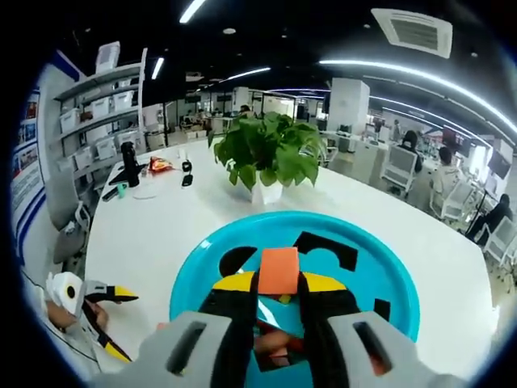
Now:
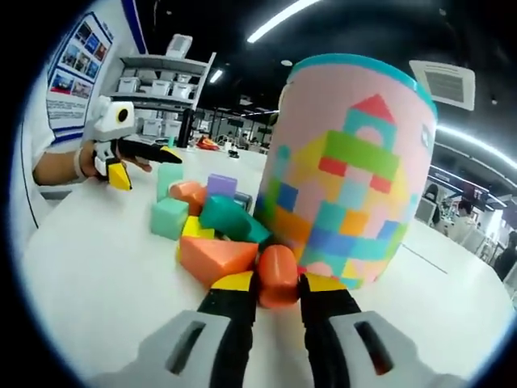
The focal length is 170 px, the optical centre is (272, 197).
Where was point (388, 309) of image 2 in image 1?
out of view
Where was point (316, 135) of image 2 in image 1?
out of view
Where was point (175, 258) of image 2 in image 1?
out of view
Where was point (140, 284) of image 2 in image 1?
out of view
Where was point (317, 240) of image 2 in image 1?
out of view
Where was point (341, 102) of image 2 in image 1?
out of view
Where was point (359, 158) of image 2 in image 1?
out of view
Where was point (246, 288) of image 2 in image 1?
on the gripper
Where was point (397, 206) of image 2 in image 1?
out of view
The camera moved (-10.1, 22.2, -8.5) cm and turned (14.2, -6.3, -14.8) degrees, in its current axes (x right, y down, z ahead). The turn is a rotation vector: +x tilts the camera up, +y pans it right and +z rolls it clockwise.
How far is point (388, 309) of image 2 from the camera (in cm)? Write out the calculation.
Match in image 1: out of view, so can't triangulate
Depth by eye ≈ 10.8 cm
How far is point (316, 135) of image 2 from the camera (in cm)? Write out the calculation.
Match in image 1: out of view, so can't triangulate
Depth by eye ≈ 11.7 cm
